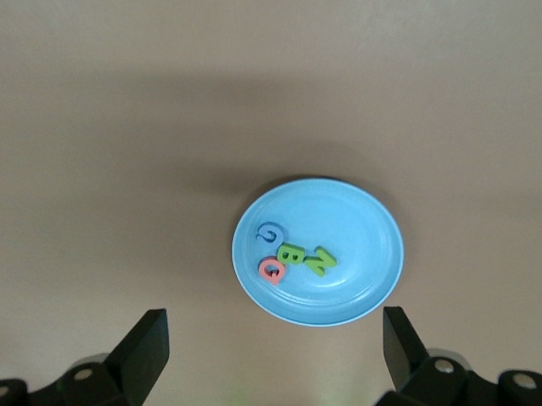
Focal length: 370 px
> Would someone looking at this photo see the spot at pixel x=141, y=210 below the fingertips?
No.
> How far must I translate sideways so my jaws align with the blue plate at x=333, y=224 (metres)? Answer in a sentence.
The TCP must translate sideways to align with the blue plate at x=333, y=224, by 0.053 m to the right.
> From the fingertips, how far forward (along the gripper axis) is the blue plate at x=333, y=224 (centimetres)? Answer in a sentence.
The remaining forward travel before the fingers are even with the blue plate at x=333, y=224 is 26.2 cm.
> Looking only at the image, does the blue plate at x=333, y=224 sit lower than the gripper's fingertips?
No.
